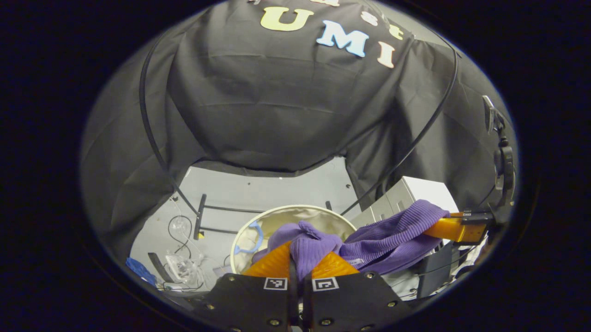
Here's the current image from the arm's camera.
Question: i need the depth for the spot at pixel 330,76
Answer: 23.8 in, roughly.

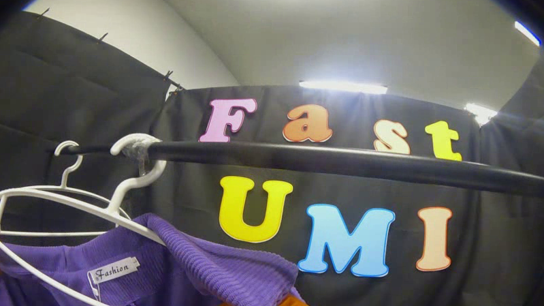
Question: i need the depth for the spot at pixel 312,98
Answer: 43.0 in, roughly.

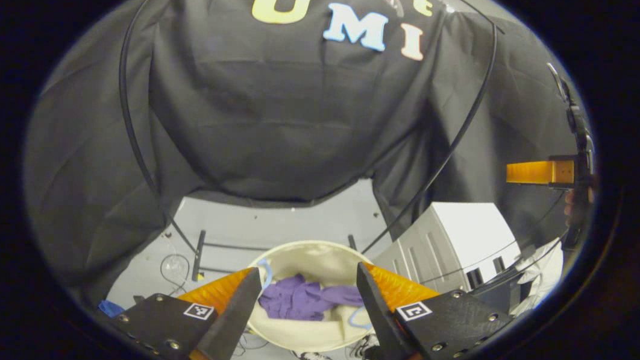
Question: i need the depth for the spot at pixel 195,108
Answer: 31.1 in, roughly.

